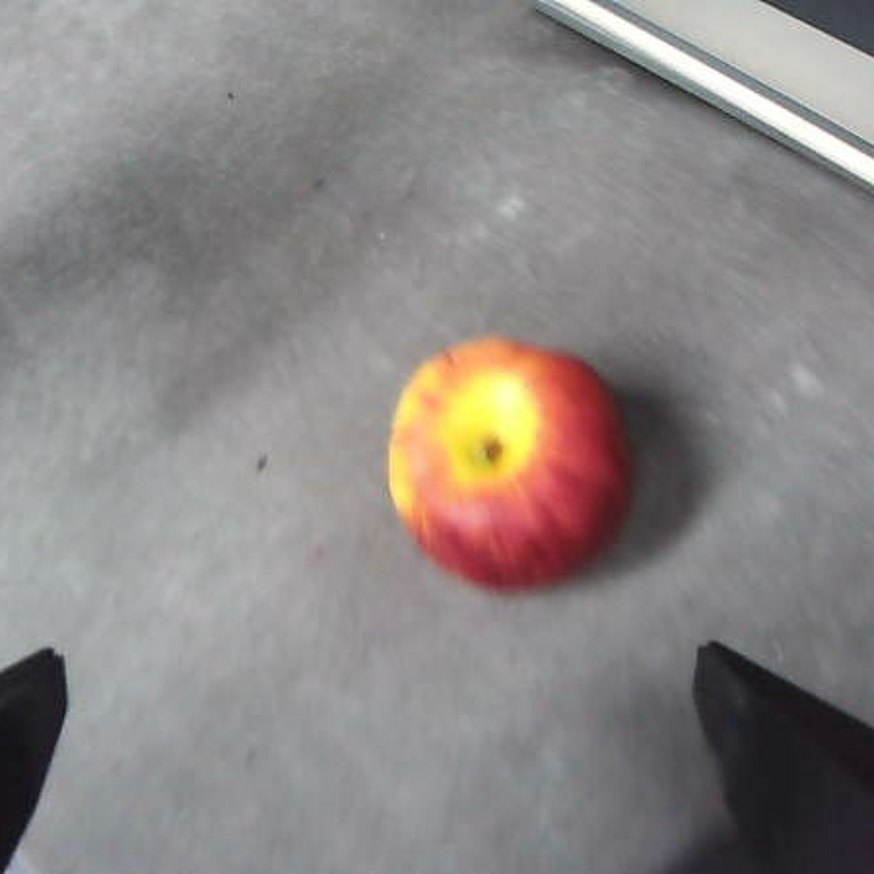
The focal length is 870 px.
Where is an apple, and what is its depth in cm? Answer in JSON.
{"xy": [509, 474], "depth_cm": 23.5}
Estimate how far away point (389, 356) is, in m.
0.330
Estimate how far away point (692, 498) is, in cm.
28.0
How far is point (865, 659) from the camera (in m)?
0.251
